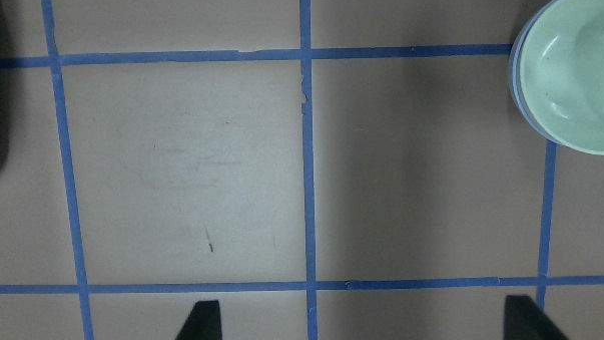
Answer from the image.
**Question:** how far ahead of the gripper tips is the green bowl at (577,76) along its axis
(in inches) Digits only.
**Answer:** 11.1

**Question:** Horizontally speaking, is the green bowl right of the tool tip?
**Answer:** yes

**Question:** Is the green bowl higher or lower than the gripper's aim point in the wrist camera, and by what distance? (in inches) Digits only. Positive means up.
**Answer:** 3.4

